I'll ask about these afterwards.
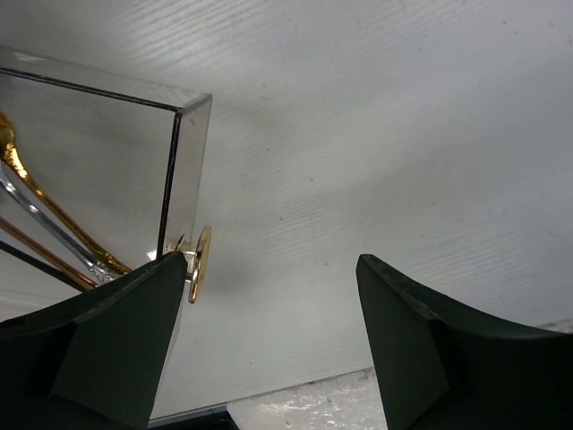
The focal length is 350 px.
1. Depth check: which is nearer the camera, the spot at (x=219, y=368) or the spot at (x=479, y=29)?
The spot at (x=479, y=29).
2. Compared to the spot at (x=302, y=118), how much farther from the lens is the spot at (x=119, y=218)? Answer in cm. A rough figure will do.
About 4 cm.
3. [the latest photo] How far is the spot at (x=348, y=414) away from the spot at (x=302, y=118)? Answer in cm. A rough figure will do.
About 30 cm.
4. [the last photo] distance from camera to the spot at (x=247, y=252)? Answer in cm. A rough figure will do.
About 29 cm.
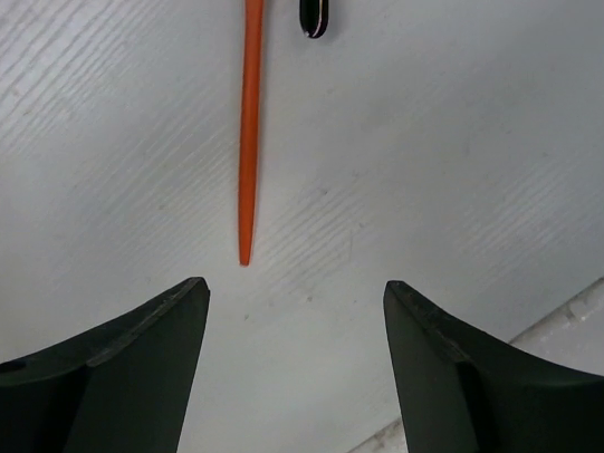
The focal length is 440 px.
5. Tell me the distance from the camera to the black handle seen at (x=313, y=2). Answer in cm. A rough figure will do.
About 17 cm.
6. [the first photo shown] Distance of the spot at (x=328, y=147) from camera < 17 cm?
Nope.
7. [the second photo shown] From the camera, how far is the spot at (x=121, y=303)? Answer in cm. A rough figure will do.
About 22 cm.
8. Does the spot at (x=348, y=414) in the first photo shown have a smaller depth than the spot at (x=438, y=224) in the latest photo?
Nope.
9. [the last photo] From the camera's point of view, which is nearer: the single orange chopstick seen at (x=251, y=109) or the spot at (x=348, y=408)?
The single orange chopstick seen at (x=251, y=109).
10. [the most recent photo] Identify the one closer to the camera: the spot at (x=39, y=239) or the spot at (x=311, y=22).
The spot at (x=311, y=22).
